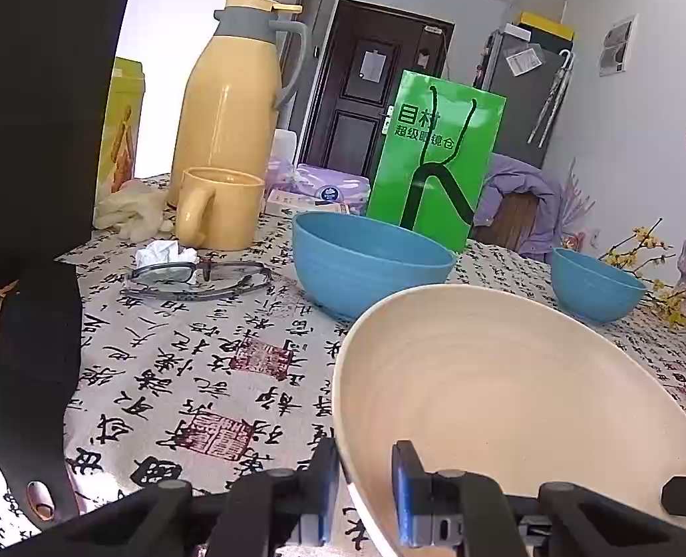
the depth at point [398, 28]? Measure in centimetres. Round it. 457 cm.
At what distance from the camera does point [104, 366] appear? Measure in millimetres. 277 mm.
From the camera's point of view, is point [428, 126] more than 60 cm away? Yes.
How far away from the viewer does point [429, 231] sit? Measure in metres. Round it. 0.80 m.
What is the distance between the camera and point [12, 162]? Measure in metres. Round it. 0.31 m.
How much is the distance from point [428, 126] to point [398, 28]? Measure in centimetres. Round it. 447 cm.
